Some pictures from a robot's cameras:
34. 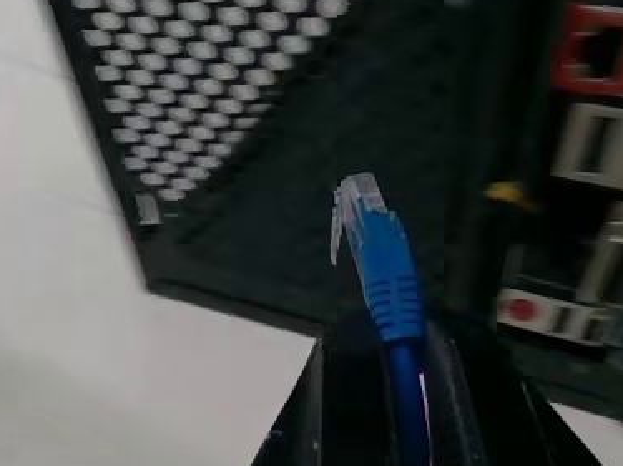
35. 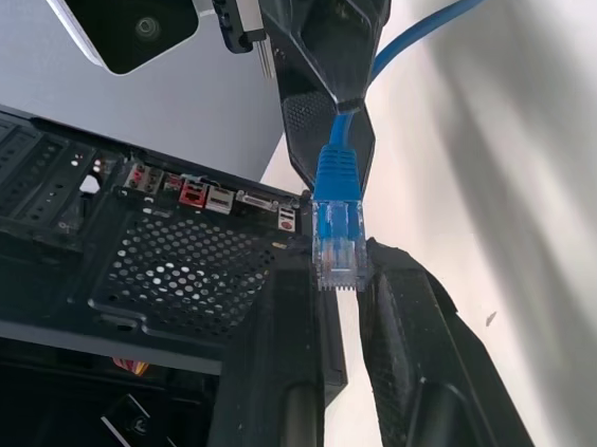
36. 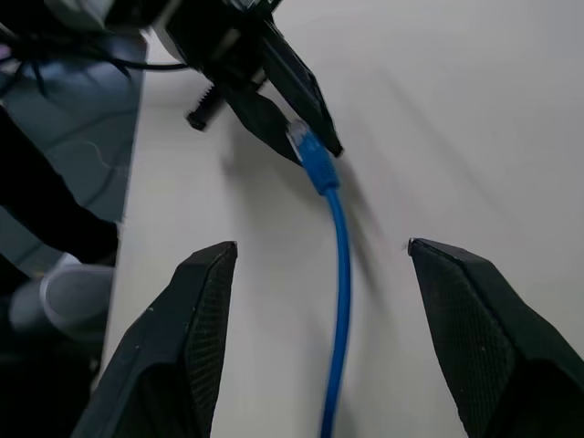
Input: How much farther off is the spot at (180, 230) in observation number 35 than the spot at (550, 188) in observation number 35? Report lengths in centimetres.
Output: 15.5
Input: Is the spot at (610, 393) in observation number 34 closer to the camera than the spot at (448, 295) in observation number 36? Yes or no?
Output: no
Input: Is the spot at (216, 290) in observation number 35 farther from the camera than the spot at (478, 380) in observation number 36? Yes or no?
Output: yes
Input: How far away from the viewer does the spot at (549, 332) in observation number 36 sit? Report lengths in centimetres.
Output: 6.2
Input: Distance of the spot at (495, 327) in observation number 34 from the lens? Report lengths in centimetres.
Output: 20.5
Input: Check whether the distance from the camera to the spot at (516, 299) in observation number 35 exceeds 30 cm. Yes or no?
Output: no
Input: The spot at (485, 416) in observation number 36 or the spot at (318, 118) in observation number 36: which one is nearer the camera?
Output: spot at (485, 416) in observation number 36
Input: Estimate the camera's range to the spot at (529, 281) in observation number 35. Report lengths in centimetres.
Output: 14.9
